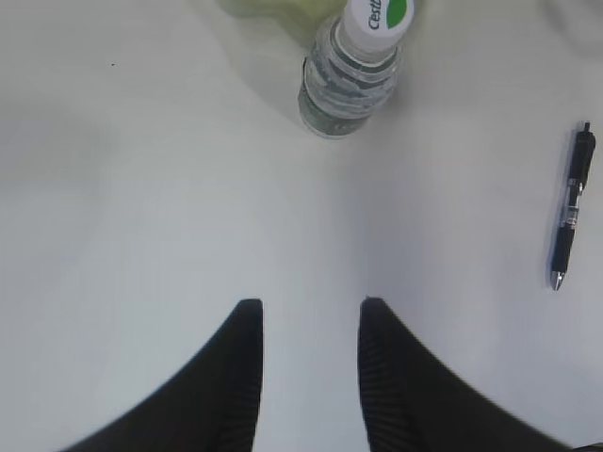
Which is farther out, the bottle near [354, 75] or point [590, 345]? Point [590, 345].
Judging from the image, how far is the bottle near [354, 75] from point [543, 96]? Approximately 0.235m.
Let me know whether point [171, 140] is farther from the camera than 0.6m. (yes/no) No.
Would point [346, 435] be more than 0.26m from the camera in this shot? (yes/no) Yes.
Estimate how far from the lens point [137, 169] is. Approximately 0.387m.
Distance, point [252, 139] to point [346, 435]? Approximately 0.258m.
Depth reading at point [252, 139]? Approximately 0.393m.
